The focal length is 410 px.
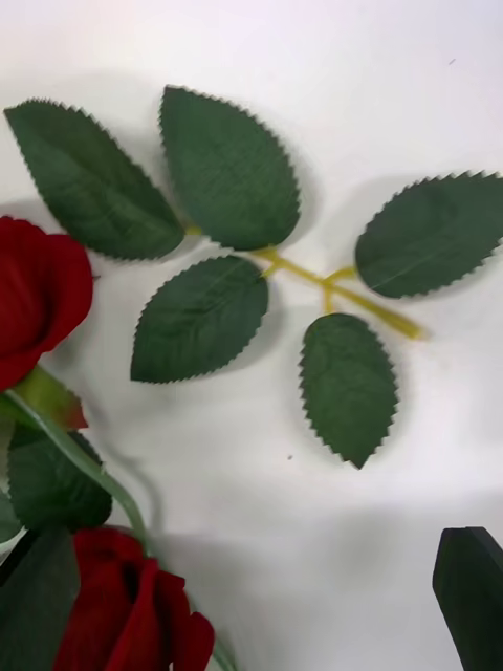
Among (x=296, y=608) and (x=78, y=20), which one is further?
(x=296, y=608)

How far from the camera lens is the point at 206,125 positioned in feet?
0.384

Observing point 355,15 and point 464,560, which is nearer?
point 464,560

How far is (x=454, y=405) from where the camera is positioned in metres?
0.122

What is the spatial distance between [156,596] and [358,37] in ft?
0.626

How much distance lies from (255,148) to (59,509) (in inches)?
5.62

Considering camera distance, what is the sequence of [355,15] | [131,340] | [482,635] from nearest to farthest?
[482,635], [355,15], [131,340]

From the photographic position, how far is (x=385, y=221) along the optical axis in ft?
0.364

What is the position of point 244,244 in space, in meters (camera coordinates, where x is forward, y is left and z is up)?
(0.121, 0.000, 0.027)

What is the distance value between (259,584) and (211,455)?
0.177 ft

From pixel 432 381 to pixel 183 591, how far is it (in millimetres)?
118

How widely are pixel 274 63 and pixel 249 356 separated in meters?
0.086

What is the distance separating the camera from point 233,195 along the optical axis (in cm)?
11.8

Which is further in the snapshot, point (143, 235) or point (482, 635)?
point (143, 235)

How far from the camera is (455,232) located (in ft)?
0.351

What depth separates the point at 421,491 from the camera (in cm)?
13.0

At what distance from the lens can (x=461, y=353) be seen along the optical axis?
0.118m

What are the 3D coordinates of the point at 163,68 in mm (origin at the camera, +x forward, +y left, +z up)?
(123, 25, 81)

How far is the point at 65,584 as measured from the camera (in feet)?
0.302

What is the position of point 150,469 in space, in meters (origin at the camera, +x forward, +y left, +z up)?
(0.154, 0.036, -0.050)

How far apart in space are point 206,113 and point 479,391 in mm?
113

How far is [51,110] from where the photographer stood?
0.129m

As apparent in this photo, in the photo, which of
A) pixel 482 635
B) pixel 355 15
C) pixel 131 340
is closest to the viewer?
pixel 482 635
